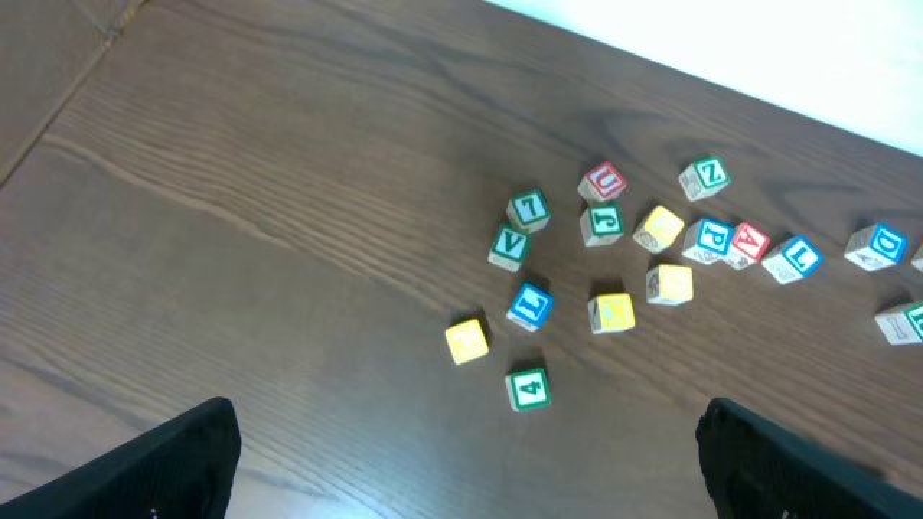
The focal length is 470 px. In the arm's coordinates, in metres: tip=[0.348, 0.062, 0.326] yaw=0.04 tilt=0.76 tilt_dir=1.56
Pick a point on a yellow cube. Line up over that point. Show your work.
Yellow cube: pixel (466, 338)
Spot straight below the gripper: (442, 410)
Error right in the image ~ 0.019 m
Error up in the image ~ 0.060 m
Image right, in the arm's axes = (cos(yaw), sin(yaw)) = (cos(0.04), sin(0.04)) = (0.999, 0.040)
Image up, in the arm's axes = (-sin(yaw), cos(yaw)) = (-0.040, 0.999)
Move = error right * image right + error up * image up = 0.019 * (0.999, 0.040) + 0.060 * (-0.040, 0.999) = (0.017, 0.061) m
Goal = tip + move = (0.348, 0.062) + (0.017, 0.061) = (0.365, 0.123) m
Length of the move = sqrt(0.017**2 + 0.061**2) = 0.063 m
Lined up before the move (within 0.02 m)? 0.063 >= 0.02, so no
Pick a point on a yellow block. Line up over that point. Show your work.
Yellow block: pixel (665, 224)
Spot straight below the gripper: (442, 410)
Error right in the image ~ 0.204 m
Error up in the image ~ 0.169 m
Image right, in the arm's axes = (cos(yaw), sin(yaw)) = (cos(0.04), sin(0.04)) = (0.999, 0.040)
Image up, in the arm's axes = (-sin(yaw), cos(yaw)) = (-0.040, 0.999)
Move = error right * image right + error up * image up = 0.204 * (0.999, 0.040) + 0.169 * (-0.040, 0.999) = (0.197, 0.177) m
Goal = tip + move = (0.348, 0.062) + (0.197, 0.177) = (0.545, 0.239) m
Length of the move = sqrt(0.197**2 + 0.177**2) = 0.265 m
Lined up before the move (within 0.02 m)? 0.265 >= 0.02, so no
